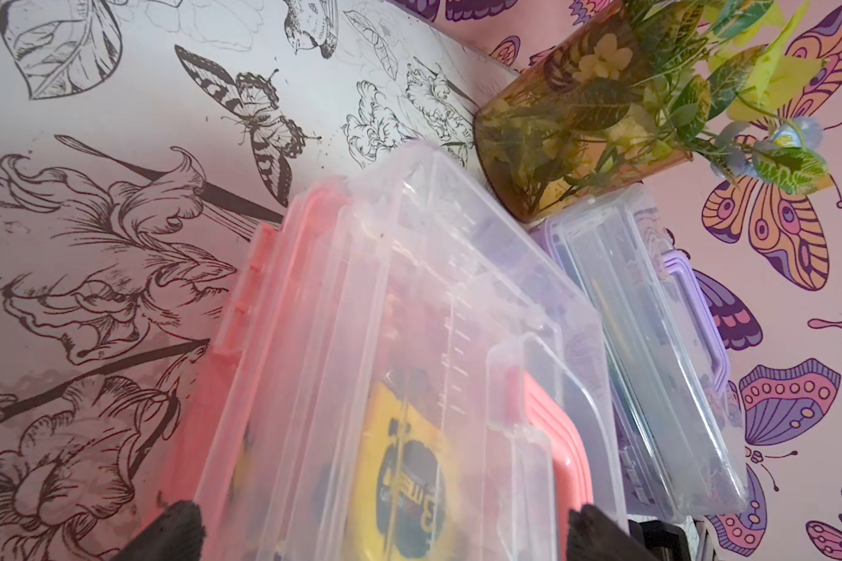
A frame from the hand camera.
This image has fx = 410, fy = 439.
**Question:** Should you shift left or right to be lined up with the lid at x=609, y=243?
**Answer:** right

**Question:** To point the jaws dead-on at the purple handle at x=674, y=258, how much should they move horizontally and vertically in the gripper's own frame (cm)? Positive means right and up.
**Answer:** [26.0, -5.4]

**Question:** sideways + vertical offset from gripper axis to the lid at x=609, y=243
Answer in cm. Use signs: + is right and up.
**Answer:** [18.1, -2.9]

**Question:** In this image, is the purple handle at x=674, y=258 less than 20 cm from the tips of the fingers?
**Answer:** no

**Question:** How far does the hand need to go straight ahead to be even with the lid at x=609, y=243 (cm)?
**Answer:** 25.4

